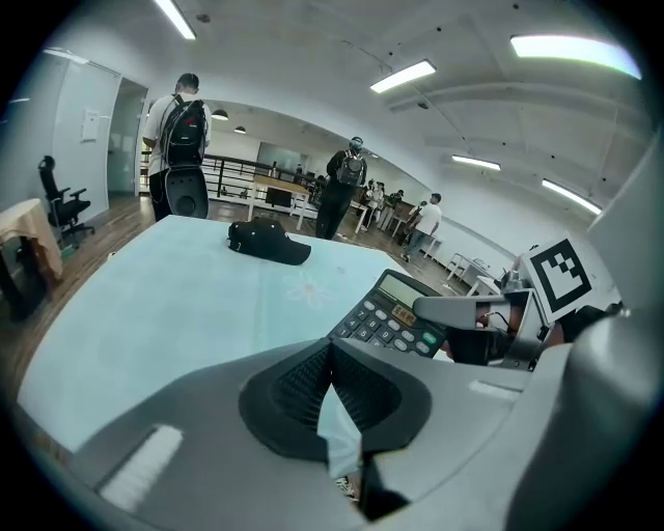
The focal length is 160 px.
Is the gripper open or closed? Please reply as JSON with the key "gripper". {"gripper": "open"}
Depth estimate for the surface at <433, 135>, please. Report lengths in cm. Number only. 297
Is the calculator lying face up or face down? Tilted, with its keys visible
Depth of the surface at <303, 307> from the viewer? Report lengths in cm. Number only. 35
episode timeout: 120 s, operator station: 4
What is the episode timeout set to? The episode timeout is set to 120 s.
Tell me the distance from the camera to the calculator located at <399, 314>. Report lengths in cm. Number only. 20
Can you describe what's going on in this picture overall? A fisheye view looks across a pale tabletop with a black cap and a calculator on it, with gripper parts in the foreground. Behind it is a bright indoor room with white walls and ceiling lights, where several people are standing around, two of them wearing backpacks. More tables and a black chair on casters can be seen further back.
